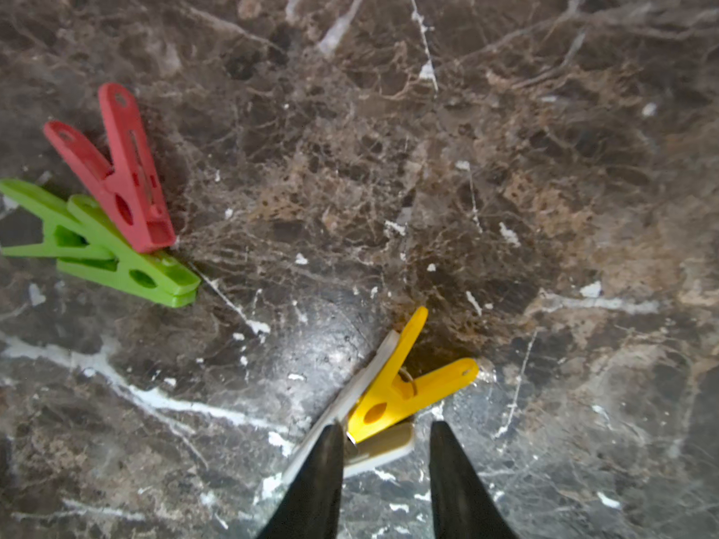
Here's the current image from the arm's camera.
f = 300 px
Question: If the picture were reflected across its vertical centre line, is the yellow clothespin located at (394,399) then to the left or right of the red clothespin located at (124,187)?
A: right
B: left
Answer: B

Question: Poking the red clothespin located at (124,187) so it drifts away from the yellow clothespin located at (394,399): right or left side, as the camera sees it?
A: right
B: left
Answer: A

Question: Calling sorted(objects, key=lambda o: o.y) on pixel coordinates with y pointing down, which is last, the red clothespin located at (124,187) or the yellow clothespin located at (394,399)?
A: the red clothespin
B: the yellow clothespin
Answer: B

